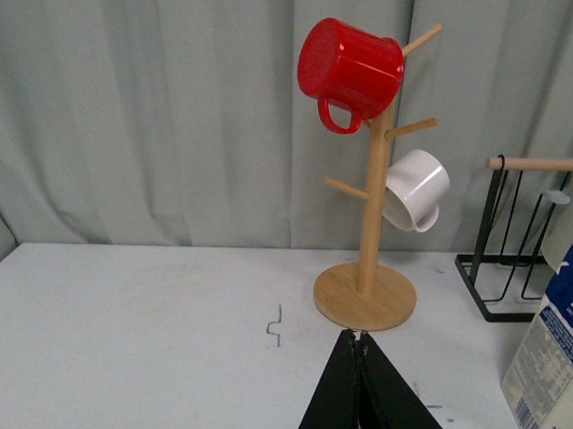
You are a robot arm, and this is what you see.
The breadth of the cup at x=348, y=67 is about 9.1 cm.
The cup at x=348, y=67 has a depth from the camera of 34.7 cm.
